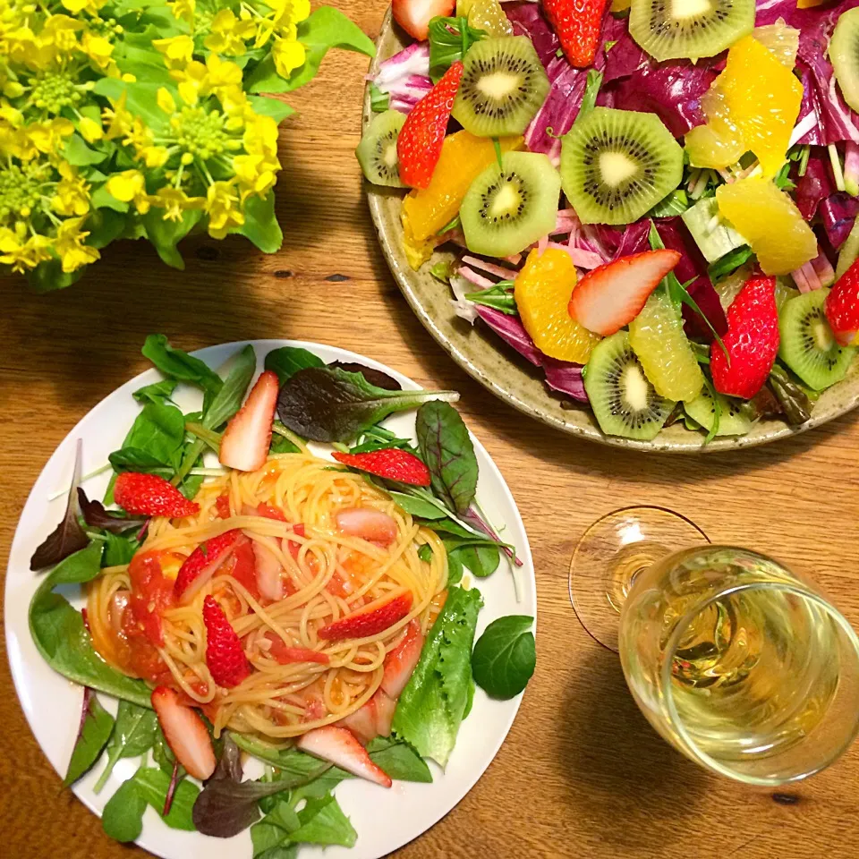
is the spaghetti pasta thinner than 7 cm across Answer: nope
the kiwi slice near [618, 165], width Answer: ~4 cm
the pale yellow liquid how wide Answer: ~6 cm
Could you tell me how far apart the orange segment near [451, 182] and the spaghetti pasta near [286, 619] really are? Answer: ~18 cm
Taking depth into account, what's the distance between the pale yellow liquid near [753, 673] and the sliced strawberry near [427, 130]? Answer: ~22 cm
